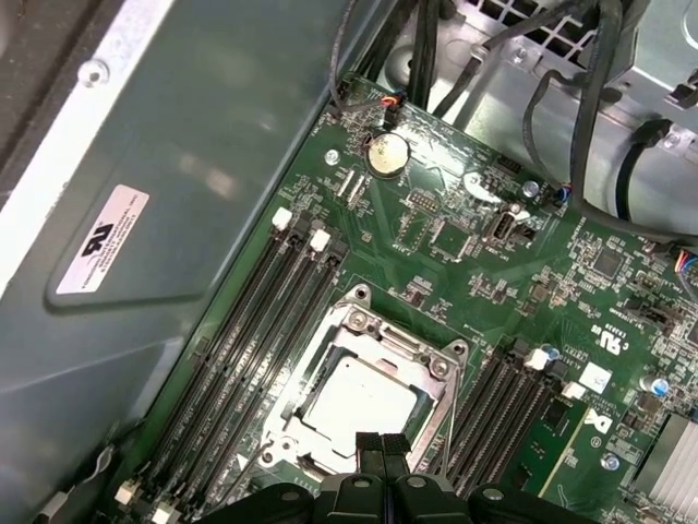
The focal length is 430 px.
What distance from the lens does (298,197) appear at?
218 mm

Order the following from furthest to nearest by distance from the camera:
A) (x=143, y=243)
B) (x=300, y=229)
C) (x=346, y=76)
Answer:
(x=346, y=76)
(x=300, y=229)
(x=143, y=243)

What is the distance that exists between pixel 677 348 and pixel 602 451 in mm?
64

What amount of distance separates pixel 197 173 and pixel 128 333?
0.206ft

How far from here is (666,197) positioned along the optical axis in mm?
229

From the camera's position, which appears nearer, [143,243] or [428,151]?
[143,243]

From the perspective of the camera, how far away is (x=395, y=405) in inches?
8.12

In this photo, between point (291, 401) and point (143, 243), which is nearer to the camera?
point (143, 243)

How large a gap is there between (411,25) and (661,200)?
0.164 metres

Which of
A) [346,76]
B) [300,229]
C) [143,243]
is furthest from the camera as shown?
[346,76]

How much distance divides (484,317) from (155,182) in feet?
0.534

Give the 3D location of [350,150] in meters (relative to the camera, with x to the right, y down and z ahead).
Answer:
(0.001, -0.060, 0.218)

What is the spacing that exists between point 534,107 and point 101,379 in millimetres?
240

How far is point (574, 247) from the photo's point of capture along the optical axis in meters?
0.215

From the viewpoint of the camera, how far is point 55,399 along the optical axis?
12.9 cm

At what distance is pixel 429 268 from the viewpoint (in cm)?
21.6

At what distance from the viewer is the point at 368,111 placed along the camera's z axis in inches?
8.62

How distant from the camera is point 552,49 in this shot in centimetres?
22.2

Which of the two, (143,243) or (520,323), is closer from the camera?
(143,243)

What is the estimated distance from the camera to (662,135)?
0.712 feet

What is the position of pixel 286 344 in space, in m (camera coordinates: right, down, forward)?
(-0.031, 0.038, 0.213)

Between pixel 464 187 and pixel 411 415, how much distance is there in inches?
4.57

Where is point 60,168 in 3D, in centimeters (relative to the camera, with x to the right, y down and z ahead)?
(-4.7, -1.6, 6.9)
